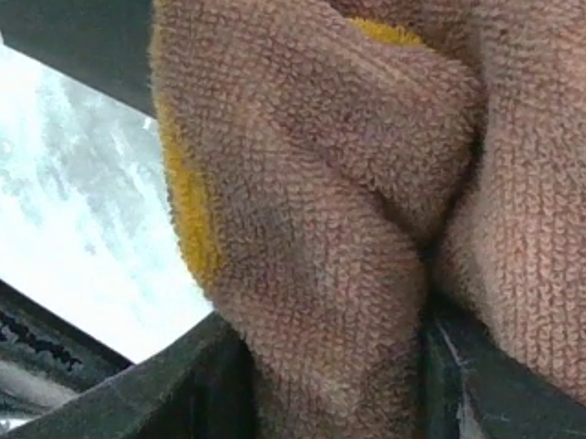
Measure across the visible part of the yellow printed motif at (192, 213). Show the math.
Real span ~ 2.7 cm
Edges: (170, 112), (208, 286)
Span in the image = sqrt((208 - 170)**2 + (286 - 112)**2) = 178 px
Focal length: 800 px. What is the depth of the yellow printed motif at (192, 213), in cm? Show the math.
Depth = focal length * real span / span in the image = 800 * 2.7 / 178 = 12.1 cm
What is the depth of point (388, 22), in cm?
12.3
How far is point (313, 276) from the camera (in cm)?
11.5
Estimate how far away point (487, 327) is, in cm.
11.6
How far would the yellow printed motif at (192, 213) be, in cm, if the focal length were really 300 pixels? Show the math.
Depth = focal length * real span / span in the image = 300 * 2.7 / 178 = 4.6 cm
